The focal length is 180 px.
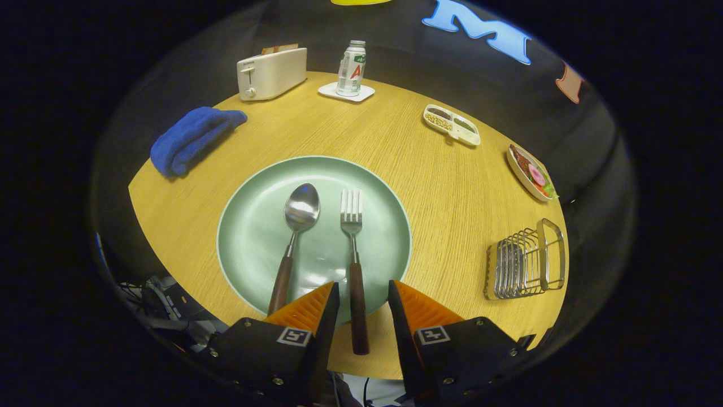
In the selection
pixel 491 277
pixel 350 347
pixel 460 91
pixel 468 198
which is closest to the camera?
pixel 350 347

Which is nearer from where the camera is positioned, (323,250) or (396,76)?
(323,250)

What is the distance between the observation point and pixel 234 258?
15.0 cm

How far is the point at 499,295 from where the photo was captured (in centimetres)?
16.2

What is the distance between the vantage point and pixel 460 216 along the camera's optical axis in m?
0.244

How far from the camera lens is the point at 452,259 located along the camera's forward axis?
0.207 m

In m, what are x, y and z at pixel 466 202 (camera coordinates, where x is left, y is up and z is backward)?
(-0.158, 0.015, -0.261)

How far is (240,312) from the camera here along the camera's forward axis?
5.16 inches

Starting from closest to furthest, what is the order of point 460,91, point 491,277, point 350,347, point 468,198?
point 350,347
point 491,277
point 468,198
point 460,91

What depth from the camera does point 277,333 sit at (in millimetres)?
59

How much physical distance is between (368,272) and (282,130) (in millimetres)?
295

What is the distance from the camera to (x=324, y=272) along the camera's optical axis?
171 mm

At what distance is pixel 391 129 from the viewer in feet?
1.062

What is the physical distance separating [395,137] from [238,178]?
27.2 centimetres

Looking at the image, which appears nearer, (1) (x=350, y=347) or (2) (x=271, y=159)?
(1) (x=350, y=347)

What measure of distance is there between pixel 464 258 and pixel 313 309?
0.196m

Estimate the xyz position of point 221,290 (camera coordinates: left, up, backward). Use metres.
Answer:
(0.154, -0.097, -0.134)

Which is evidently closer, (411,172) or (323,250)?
(323,250)

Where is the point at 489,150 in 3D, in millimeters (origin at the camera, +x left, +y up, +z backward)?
(-317, 179, -376)

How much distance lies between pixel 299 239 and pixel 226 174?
168mm

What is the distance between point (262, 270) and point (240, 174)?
6.21 inches

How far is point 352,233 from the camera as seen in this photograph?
0.192 metres

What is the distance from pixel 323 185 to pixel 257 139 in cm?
17.4
